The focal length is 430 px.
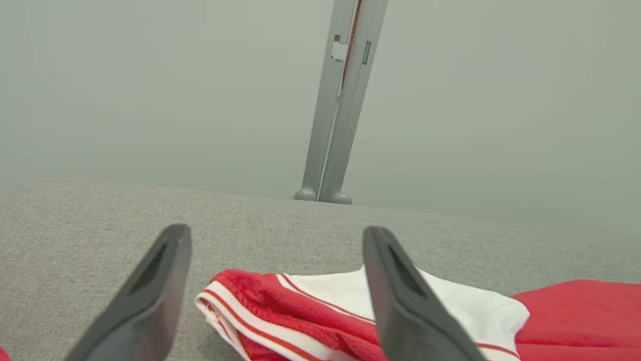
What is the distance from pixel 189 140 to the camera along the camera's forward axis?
717 millimetres

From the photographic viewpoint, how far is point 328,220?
16.88 inches

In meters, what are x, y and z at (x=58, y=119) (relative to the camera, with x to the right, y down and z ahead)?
(-0.434, -0.105, 0.668)

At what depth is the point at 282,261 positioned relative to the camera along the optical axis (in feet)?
1.117

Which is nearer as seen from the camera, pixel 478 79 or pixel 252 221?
pixel 252 221

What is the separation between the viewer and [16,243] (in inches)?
11.89

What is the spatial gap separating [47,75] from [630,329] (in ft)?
2.524

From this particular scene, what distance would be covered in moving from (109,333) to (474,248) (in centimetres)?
40.6

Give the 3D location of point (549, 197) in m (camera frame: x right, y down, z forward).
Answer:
(0.423, 0.033, 0.859)

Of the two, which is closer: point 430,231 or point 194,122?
point 430,231

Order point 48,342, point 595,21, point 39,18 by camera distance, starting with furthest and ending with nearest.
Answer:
point 595,21 → point 39,18 → point 48,342

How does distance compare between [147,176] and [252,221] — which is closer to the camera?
[252,221]

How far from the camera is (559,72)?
0.757 metres

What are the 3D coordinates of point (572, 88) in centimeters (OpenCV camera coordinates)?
(41.2, -15.0, 77.3)

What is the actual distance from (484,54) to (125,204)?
596mm

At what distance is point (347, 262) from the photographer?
1.169 feet

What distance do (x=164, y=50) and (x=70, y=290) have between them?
0.479 meters

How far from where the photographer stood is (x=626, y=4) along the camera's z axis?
0.727m

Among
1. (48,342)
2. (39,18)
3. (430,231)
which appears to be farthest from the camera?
(39,18)

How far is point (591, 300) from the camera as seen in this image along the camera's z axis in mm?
337

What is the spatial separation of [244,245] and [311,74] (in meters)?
0.416

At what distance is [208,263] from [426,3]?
543mm

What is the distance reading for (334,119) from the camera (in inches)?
29.17
